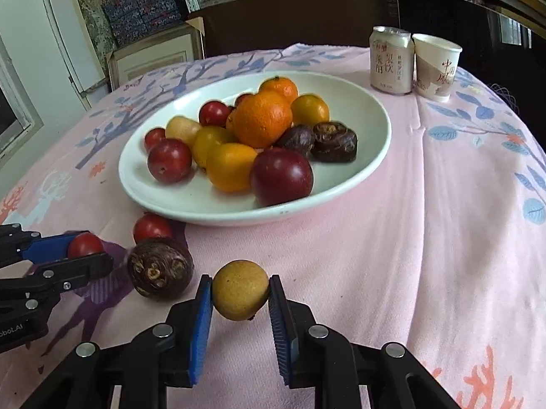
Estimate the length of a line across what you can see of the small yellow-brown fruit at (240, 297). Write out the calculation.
Actual size ≈ 2.8 cm
Edge pixels: (240, 259), (240, 321)
Size in pixels = 321 − 259 = 62 px
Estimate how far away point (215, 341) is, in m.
0.135
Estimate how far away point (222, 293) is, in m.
0.106
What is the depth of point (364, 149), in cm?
18.8
